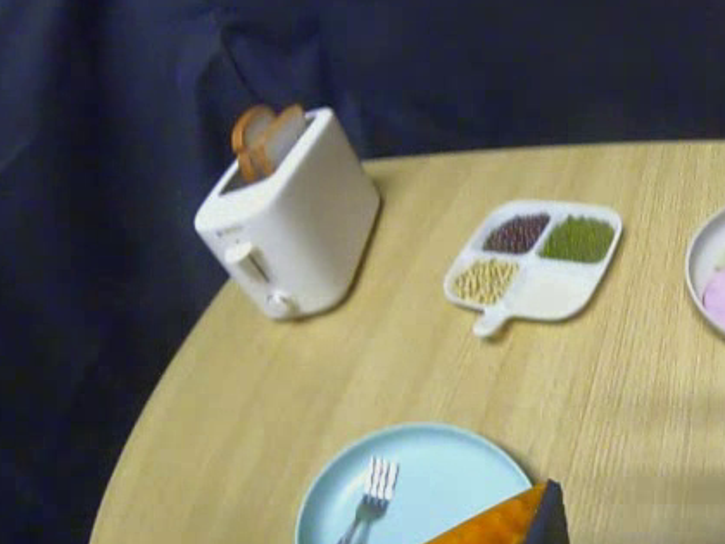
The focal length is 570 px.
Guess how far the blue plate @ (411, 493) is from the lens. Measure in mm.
421 mm or so.
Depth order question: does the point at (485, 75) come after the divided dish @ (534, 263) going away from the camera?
Yes.
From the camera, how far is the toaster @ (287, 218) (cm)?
The depth is 57.3 cm.
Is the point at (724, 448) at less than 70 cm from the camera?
Yes.
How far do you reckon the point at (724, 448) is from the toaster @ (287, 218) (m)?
Best guess: 0.456 m.
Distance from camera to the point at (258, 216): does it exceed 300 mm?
Yes.
